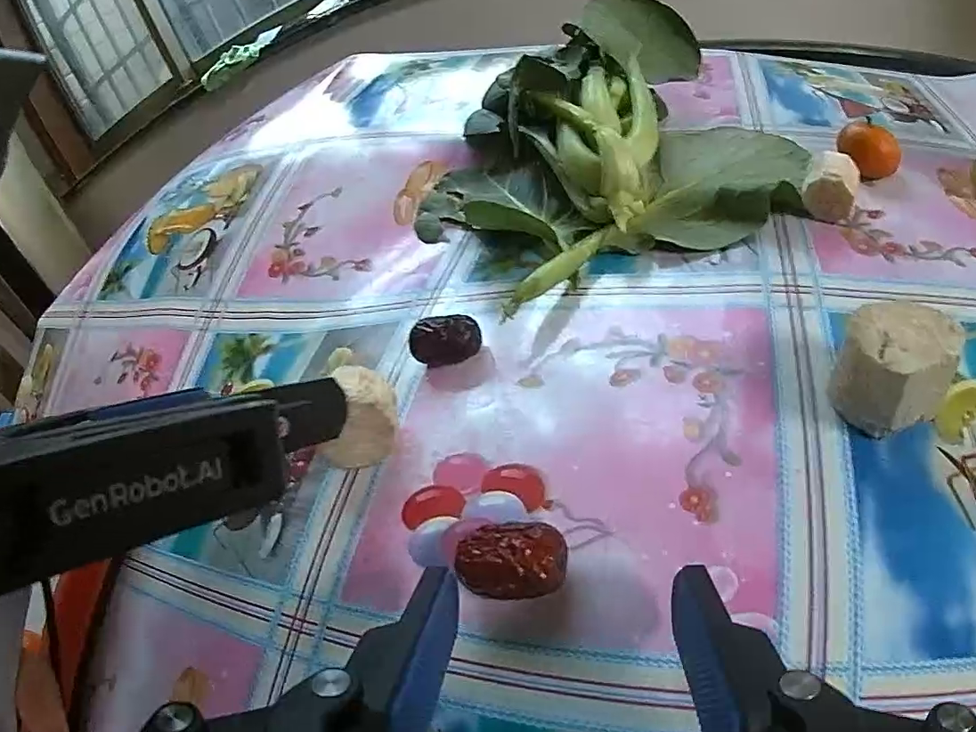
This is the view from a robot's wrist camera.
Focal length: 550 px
Operator: Toward which side of the frame must the pale fruit slice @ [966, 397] be moved to get to the red date @ [501, 562]? Select left or right.
1) right 2) left
Robot: 2)
Operator: Depth relative to the camera, the red date @ [501, 562] vs the orange @ [867, 143]: closer or farther?
1) closer 2) farther
Robot: 1)
Operator: Which way, up or down in the image, would the red date @ [501, 562] have to slide to end up at the orange @ [867, 143]?
1) down 2) up
Robot: 2)
Operator: The pale fruit slice won't move. To reach it, does the orange @ [867, 143] go up or down in the image?
1) up 2) down
Robot: 2)
Operator: Hey, in this wrist-cam shot, is the dark date @ [442, 340] down or up from the red date @ [501, 562]?
1) up 2) down
Robot: 1)
Operator: To reach the orange @ [867, 143], which way would the dark date @ [442, 340] need to slide across the image, right or left?
1) right 2) left
Robot: 1)
